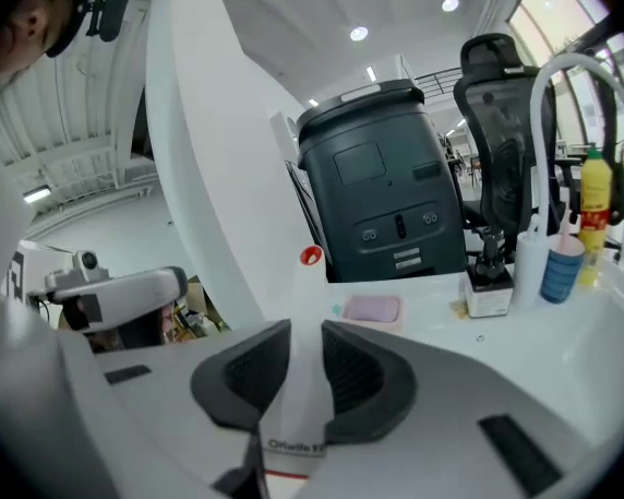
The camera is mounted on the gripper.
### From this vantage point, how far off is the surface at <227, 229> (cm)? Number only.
25.0

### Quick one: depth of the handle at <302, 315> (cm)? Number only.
11.1

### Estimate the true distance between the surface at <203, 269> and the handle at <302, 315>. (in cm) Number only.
33.7

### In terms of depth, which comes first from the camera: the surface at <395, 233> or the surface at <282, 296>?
surface at <282, 296>

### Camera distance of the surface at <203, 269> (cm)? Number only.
34.2

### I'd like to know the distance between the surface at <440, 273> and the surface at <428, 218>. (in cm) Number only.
22.5

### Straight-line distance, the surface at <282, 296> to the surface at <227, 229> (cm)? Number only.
16.9

